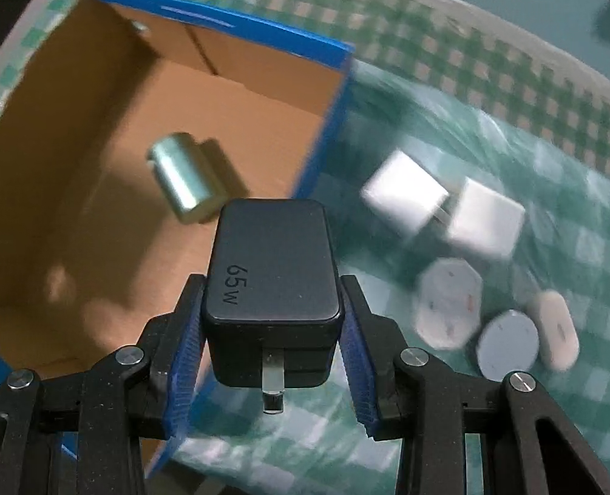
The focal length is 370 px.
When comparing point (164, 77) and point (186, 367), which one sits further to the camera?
point (164, 77)

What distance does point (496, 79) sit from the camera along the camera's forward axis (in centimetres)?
62.2

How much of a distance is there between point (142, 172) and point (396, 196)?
0.212m

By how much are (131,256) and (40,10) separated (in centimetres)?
37.0

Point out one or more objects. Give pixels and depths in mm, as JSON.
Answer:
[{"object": "black charger", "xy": [271, 273], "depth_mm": 105}, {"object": "green checked cloth", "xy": [561, 261], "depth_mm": 279}, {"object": "silver cylinder", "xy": [185, 178], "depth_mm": 257}, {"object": "grey round disc", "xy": [510, 346], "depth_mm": 251}, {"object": "box", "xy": [45, 175], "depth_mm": 270}]

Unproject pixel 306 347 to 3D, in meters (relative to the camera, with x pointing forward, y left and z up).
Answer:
(0.098, -0.001, -0.027)

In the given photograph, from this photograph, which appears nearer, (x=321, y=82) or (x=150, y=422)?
(x=150, y=422)

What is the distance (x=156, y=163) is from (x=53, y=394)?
0.227 m

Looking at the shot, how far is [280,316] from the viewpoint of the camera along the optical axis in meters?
0.092

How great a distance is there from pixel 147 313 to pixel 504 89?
72.5 cm

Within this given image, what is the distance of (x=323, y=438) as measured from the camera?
278 millimetres

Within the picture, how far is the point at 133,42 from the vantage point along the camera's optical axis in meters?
0.286

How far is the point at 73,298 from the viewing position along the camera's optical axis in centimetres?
29.4

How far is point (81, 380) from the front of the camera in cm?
7.1

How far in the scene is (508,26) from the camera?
0.582m

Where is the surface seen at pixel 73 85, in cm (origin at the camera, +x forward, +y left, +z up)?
(25.0, 19.6, 13.1)

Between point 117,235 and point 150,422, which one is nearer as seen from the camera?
point 150,422

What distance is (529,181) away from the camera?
28.5cm
